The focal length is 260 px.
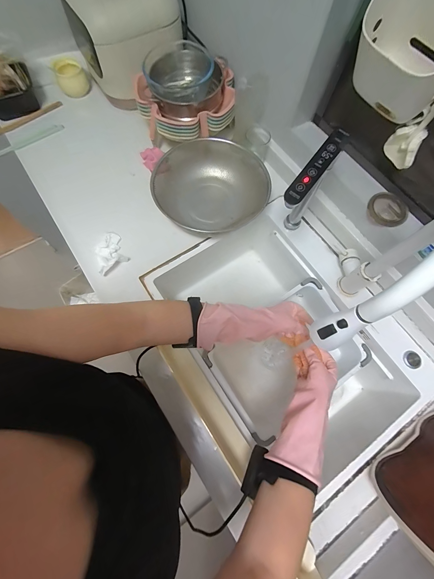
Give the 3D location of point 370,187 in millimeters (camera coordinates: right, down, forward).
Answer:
(350, -233, 583)

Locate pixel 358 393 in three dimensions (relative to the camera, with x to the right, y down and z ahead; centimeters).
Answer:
(41.0, 30.1, 74.0)

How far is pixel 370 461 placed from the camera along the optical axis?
509 millimetres

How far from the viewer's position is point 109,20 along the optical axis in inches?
24.01

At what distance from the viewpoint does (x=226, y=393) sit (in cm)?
57.3

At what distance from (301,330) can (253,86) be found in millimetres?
582

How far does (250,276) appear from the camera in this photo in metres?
0.863

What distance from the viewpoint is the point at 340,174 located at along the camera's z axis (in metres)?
0.601

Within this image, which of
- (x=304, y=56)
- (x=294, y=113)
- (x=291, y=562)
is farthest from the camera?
(x=294, y=113)

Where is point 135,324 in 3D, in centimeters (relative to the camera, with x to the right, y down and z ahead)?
(-11.2, 4.7, 35.0)

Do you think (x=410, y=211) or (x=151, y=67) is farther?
(x=151, y=67)

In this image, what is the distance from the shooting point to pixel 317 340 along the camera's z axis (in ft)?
1.284

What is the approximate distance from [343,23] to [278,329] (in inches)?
22.01

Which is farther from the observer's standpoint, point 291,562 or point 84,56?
point 84,56

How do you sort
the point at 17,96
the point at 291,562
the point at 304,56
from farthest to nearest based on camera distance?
1. the point at 17,96
2. the point at 304,56
3. the point at 291,562

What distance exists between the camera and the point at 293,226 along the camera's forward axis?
2.221ft

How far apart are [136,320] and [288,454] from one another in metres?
0.287

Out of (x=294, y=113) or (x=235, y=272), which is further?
(x=235, y=272)

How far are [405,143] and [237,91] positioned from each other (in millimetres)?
399

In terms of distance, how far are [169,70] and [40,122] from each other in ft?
1.363

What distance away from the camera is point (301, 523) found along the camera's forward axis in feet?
1.012

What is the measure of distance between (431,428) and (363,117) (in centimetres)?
66.6

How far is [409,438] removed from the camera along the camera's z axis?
509mm
